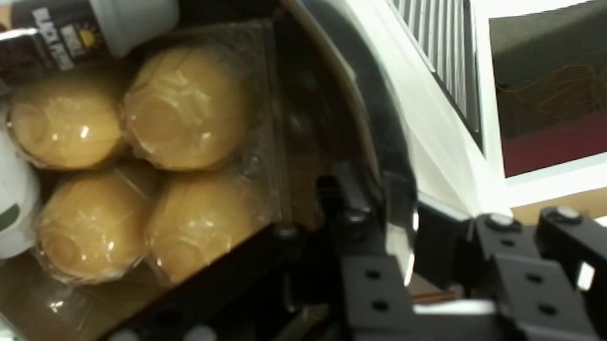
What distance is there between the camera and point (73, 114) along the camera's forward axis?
0.549 ft

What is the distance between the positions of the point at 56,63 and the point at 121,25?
25mm

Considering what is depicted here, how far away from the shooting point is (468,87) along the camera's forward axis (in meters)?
0.343

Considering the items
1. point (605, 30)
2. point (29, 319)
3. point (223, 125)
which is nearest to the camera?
point (223, 125)

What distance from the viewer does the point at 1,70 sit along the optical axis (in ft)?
0.490

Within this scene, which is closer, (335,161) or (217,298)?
(217,298)

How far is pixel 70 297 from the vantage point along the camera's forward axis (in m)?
0.213

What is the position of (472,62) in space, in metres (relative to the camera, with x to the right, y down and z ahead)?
(0.126, -0.081, 0.370)

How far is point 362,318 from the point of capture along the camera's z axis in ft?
0.292

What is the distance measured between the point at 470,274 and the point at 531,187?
3.095 ft

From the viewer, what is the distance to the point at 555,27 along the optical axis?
4.856 ft

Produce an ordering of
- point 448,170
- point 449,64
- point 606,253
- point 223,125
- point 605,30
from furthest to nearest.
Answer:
point 605,30 → point 449,64 → point 448,170 → point 223,125 → point 606,253

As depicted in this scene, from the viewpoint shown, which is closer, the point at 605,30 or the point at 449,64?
the point at 449,64

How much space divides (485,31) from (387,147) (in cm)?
34.7

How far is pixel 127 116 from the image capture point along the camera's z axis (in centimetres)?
16.9

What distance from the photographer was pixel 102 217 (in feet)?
0.592

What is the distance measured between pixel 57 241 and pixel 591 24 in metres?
1.640

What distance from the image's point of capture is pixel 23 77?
15.4 centimetres

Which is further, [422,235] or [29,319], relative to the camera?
[29,319]

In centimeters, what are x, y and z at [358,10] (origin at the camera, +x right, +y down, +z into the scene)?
(2.5, -7.3, 21.8)

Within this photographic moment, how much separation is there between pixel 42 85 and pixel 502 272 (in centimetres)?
15.6

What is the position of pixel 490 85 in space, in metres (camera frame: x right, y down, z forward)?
(0.146, -0.067, 0.388)

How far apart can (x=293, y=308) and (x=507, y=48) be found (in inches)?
63.82
